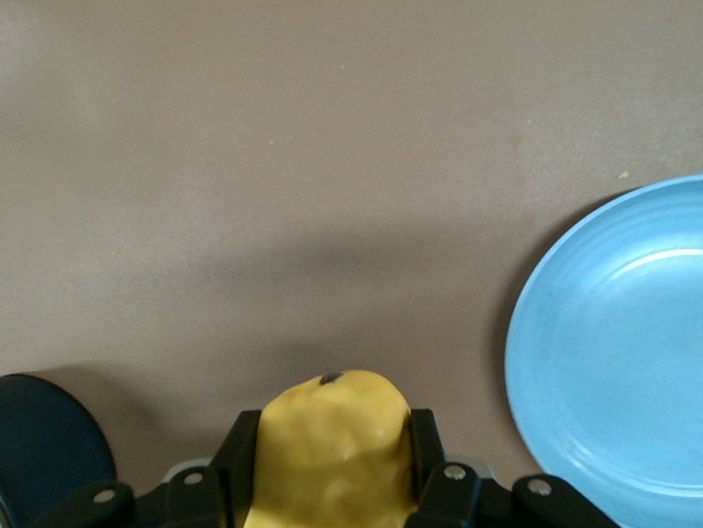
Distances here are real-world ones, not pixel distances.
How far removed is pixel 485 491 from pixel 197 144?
27.2 cm

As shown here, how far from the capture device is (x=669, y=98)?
0.782ft

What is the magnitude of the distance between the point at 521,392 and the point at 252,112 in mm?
236

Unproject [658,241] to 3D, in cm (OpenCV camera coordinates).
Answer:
(16.6, -1.2, 24.2)

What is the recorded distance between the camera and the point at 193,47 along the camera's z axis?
29.9 centimetres

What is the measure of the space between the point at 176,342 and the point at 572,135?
0.943ft

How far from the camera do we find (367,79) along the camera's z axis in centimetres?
27.5

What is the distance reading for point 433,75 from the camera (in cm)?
26.6

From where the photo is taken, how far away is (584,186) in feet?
0.830

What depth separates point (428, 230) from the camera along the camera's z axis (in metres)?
0.277

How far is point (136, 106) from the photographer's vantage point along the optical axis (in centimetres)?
31.4

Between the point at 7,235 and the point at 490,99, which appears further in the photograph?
the point at 7,235

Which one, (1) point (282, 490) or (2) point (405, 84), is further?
(2) point (405, 84)

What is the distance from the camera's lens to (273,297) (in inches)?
12.06

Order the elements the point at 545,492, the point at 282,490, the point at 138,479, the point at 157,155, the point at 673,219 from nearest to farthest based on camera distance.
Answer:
1. the point at 545,492
2. the point at 282,490
3. the point at 673,219
4. the point at 157,155
5. the point at 138,479

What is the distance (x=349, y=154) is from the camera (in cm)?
28.3

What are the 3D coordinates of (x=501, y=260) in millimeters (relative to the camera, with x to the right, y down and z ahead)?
(88, -2, 268)

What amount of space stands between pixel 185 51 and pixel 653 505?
394mm

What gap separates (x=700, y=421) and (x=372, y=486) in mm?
218

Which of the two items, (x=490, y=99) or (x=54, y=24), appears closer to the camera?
(x=490, y=99)

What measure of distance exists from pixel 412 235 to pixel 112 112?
222mm

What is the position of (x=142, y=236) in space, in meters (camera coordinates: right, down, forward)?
(-0.145, -0.019, 0.325)

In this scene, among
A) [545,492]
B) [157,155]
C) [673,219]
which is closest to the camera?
[545,492]
